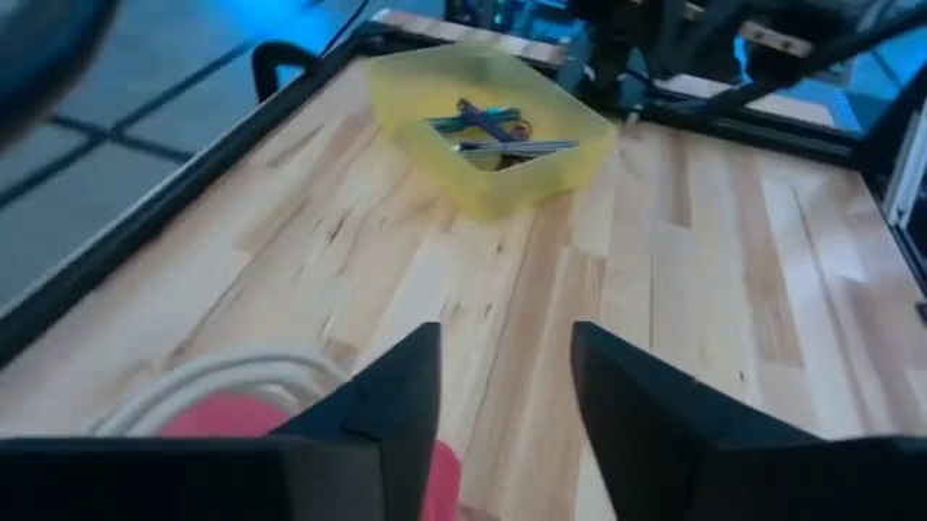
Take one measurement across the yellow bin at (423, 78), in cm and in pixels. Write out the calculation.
Actual size ≈ 27.9 cm
Edge pixels: (381, 57), (568, 189)
Apparent size = √((568 − 381)² + (189 − 57)²) = 229 px
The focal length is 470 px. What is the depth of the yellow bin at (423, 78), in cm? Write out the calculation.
Distance from the camera = focal length × actual size / apparent size = 470 × 27.9 / 229 = 57.3 cm
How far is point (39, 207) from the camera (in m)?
1.64
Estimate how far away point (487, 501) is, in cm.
30.4
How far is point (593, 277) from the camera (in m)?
0.45
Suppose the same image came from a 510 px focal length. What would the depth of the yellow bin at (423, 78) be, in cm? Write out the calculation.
Distance from the camera = focal length × actual size / apparent size = 510 × 27.9 / 229 = 62.1 cm
